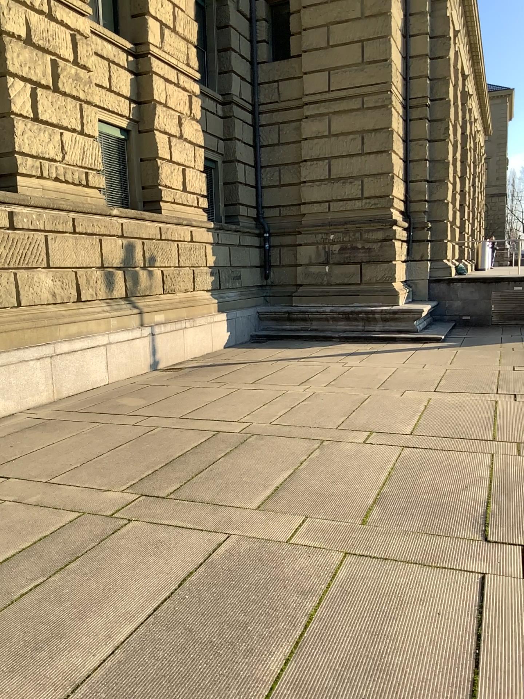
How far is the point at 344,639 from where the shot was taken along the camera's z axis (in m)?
2.55

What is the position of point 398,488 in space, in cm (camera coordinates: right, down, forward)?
(100, 106, 419)

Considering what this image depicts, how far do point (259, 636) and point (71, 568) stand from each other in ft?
4.12

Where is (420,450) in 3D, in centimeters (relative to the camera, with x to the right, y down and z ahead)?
(136, 93, 493)

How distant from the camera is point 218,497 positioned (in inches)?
165

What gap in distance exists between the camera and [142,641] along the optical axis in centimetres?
257

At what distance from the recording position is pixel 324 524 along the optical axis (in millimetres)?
3689

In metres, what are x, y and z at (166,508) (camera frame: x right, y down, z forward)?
(-0.66, 1.16, 4.03)

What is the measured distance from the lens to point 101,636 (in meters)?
2.63

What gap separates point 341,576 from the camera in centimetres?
306

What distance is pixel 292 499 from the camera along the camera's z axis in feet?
13.5

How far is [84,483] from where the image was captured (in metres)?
4.45

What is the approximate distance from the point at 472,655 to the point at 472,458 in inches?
95.8

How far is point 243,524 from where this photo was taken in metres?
3.75

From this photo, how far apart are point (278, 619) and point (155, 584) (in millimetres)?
731
